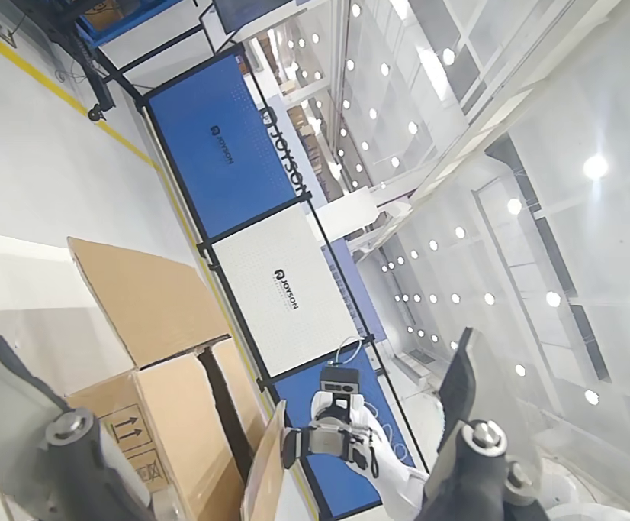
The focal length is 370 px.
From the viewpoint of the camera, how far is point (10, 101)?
5.227 feet

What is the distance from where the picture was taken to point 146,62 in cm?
312.3

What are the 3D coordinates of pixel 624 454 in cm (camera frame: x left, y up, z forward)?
(-417.1, -254.3, 461.4)

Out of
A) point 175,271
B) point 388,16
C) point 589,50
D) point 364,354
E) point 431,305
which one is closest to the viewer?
point 175,271

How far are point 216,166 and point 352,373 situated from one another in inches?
123.84

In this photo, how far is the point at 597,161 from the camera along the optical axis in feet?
14.090

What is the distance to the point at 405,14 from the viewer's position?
524.1 cm

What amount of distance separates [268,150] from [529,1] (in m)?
3.057

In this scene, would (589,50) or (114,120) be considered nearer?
(114,120)

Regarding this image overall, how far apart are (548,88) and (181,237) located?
449.6 centimetres

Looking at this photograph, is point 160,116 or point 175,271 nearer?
point 175,271

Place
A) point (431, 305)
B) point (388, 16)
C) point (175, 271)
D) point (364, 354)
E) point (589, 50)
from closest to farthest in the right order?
1. point (175, 271)
2. point (364, 354)
3. point (589, 50)
4. point (388, 16)
5. point (431, 305)

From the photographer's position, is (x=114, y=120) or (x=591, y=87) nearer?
(x=114, y=120)

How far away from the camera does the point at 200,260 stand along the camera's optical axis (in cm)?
331.1

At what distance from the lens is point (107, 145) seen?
2.461 metres

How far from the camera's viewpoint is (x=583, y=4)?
11.692 feet

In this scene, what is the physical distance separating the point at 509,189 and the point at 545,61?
1690mm

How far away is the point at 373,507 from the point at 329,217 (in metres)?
4.059

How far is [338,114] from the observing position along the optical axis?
284.72 inches

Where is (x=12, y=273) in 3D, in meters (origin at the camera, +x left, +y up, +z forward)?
(0.345, -0.011, 0.385)

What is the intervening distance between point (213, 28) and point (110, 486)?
3416mm

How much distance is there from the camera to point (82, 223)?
1736 mm

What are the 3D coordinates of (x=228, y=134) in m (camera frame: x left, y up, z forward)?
(0.782, 1.129, 3.420)
